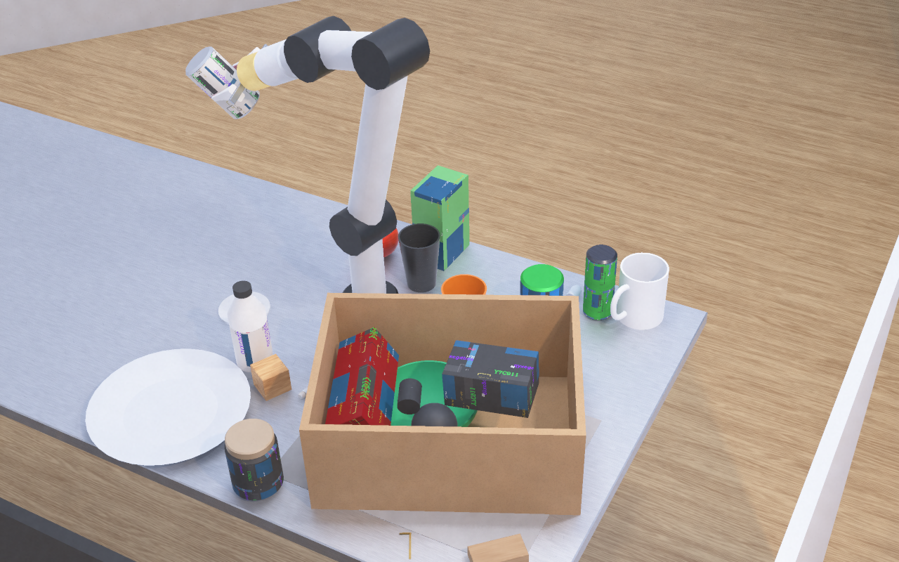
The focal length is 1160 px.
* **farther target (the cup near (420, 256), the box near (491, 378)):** the cup
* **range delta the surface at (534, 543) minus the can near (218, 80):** -0.32 m
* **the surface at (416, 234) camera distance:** 2.10 m
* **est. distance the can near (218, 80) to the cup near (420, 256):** 0.46 m
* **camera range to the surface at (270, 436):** 1.70 m
